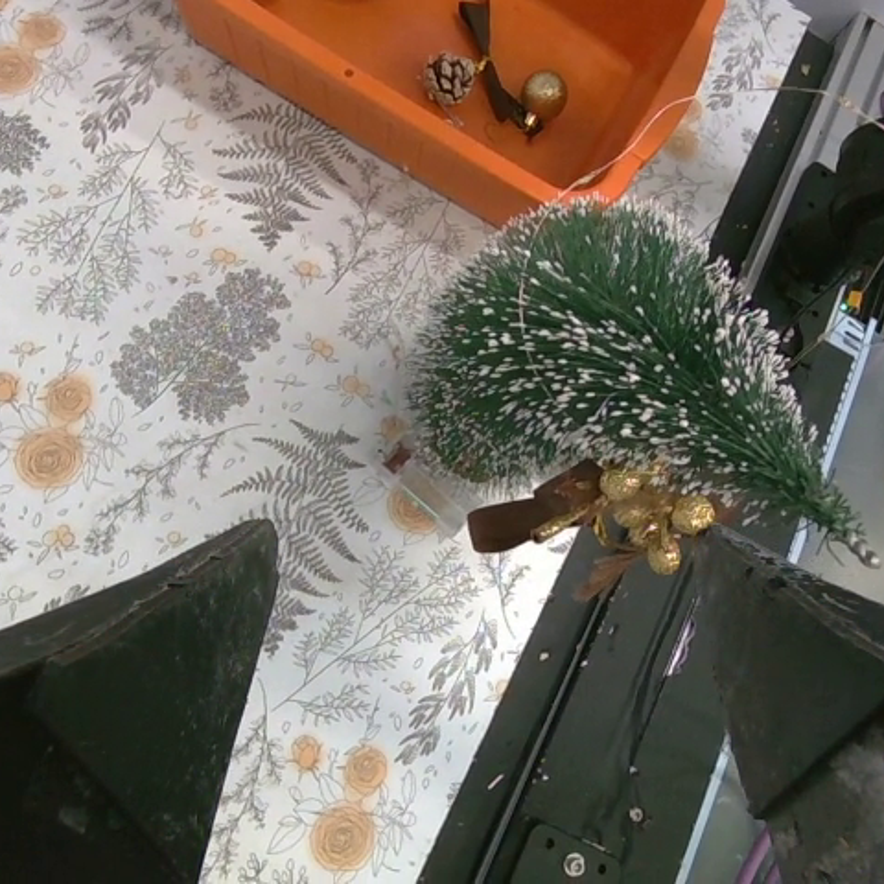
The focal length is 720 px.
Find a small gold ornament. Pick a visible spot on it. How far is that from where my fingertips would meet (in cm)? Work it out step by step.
Where the fingertips would meet: pixel (481, 542), depth ≈ 14.9 cm
Small gold ornament: pixel (544, 93), depth ≈ 57.1 cm
Forward = object depth - fingertip depth = 57.1 - 14.9 = 42.2 cm
Right of the fingertips ≈ 4.5 cm
Down from the fingertips ≈ -30.4 cm
Distance = √(forward² + right² + down²) = √(42.2² + 4.5² + (-30.4)²) = 52.2 cm
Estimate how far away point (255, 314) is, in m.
0.510
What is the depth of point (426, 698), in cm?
47.6
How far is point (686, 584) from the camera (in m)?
0.542
